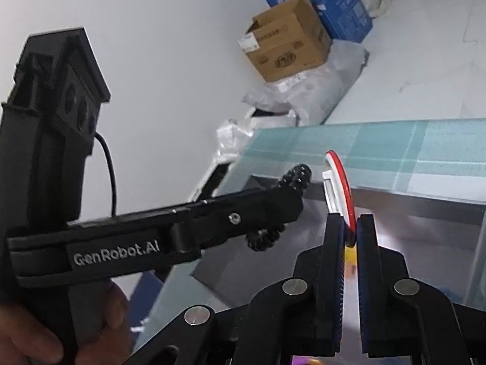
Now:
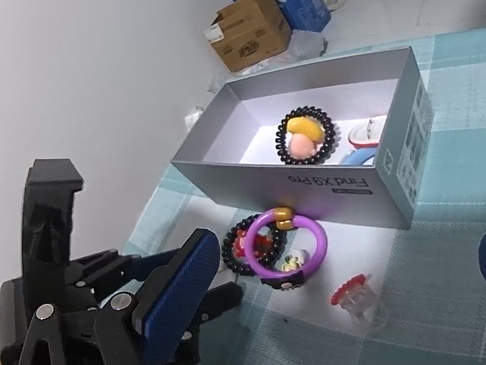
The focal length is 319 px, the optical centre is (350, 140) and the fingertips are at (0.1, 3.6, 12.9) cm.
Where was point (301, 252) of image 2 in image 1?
out of view
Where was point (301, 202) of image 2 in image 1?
[340, 357]
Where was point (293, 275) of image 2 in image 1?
out of view
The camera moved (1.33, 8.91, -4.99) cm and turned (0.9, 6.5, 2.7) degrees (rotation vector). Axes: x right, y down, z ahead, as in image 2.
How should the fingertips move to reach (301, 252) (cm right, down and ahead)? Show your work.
Match in image 1: out of view, so can't triangulate
Depth by eye ~ 19.2 cm
Right of the camera ~ -3.1 cm
Down from the camera ~ 7.1 cm
Offset = (right, down, depth) - fingertips = (-3.1, 7.1, 19.2) - (0.1, 3.6, 12.9) = (-3.2, 3.5, 6.3) cm
If I closed now, would that point be between the fingertips? no
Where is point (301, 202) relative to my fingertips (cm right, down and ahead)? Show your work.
Match in image 1: (340, 357)
Lens distortion: too large to triangulate
Depth by eye ~ 19.5 cm
Right of the camera ~ -3.1 cm
Down from the camera ~ 3.9 cm
Offset = (right, down, depth) - fingertips = (-3.1, 3.9, 19.5) - (0.1, 3.6, 12.9) = (-3.2, 0.3, 6.6) cm
If I closed now, would that point be between the fingertips? no
